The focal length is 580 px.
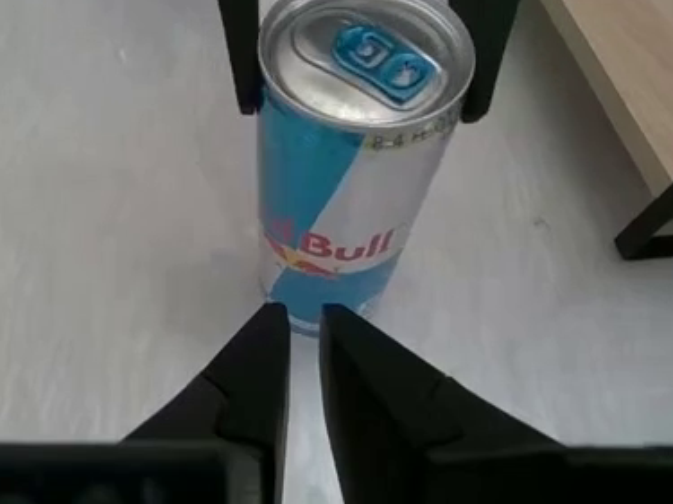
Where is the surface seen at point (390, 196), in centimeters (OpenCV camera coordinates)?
(1.3, -1.4, 15.3)

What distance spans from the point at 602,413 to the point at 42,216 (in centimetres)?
25.2

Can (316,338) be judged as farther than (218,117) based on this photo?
No

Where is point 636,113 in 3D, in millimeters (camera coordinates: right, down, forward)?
(126, -59, 265)

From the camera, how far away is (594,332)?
10.34 inches

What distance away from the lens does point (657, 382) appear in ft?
0.837

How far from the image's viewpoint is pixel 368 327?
0.095 metres

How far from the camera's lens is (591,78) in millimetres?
290

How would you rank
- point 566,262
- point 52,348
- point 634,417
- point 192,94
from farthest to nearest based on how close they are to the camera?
point 192,94
point 566,262
point 634,417
point 52,348

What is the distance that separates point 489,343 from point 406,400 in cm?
19.1

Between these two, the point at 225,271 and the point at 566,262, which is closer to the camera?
the point at 225,271

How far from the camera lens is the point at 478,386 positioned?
0.243 m

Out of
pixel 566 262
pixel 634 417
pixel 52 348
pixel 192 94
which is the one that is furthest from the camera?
pixel 192 94

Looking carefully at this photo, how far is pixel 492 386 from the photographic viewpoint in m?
0.244

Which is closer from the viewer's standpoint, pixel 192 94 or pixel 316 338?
pixel 316 338

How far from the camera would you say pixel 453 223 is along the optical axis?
0.282 metres

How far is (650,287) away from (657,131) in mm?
68

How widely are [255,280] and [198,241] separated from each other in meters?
0.033

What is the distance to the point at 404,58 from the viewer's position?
13.6 cm

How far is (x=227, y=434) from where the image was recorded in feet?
0.196

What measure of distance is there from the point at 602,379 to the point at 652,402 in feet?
0.064

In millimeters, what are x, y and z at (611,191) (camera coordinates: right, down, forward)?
(132, -30, 303)

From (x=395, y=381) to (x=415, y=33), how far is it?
0.309 feet
